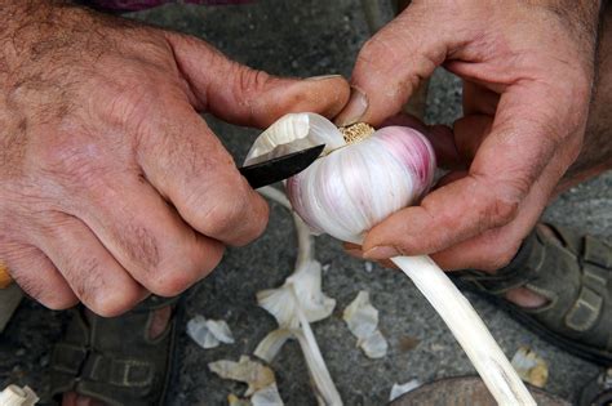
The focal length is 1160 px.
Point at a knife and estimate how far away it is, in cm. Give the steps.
Pixel: (280, 166)
Endpoints: (247, 179), (324, 147)
Size in pixels = sqrt((324 - 247)**2 + (179 - 147)**2) = 83 px
True size ~ 3.2 cm
Depth = focal length * true size / size in pixels = 1160 * 3.2 / 83 = 44.7 cm
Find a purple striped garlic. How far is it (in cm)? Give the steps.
Pixel: (350, 172)
Endpoints: (248, 156), (430, 183)
Size in pixels = sqrt((430 - 248)**2 + (183 - 156)**2) = 184 px
True size ~ 7.0 cm
Depth = focal length * true size / size in pixels = 1160 * 7.0 / 184 = 44.1 cm
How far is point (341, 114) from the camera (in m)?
0.465
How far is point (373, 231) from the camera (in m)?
0.444
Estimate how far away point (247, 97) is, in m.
0.459
